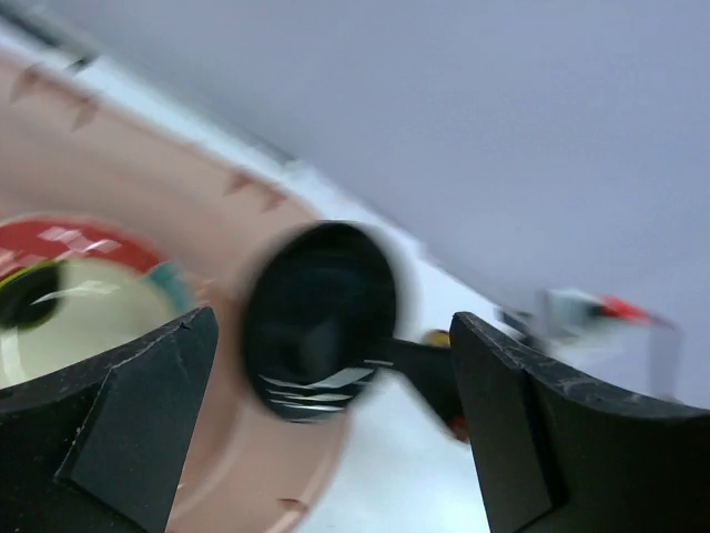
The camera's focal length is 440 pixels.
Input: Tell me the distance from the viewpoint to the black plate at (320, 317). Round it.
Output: I'd say 33 cm.
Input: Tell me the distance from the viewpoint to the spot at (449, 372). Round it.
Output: I'd say 33 cm.
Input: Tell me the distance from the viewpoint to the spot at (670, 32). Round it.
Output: I'd say 52 cm.
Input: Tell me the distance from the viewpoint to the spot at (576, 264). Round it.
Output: I'd say 91 cm.
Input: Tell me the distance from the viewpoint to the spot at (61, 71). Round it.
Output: I'd say 50 cm.
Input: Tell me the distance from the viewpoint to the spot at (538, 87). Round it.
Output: I'd say 59 cm.
